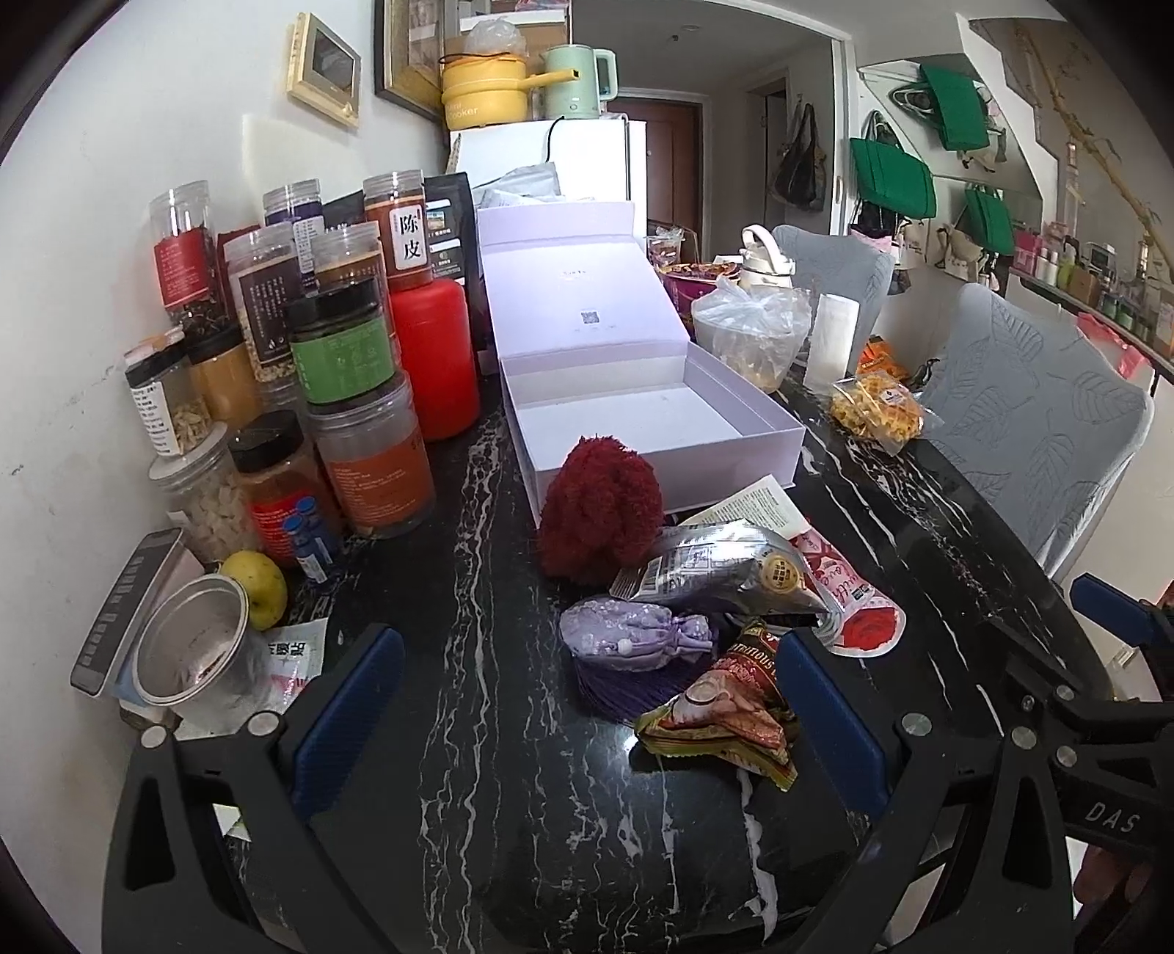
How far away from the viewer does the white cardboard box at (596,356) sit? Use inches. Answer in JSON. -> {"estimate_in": 19.1}
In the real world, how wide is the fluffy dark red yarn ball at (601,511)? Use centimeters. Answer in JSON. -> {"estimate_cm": 6.3}
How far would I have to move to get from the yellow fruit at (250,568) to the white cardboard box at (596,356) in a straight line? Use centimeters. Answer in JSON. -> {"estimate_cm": 39.8}
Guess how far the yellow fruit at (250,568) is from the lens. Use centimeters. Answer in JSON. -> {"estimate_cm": 23.4}
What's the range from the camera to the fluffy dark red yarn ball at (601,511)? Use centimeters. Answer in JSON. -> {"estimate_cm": 22.3}
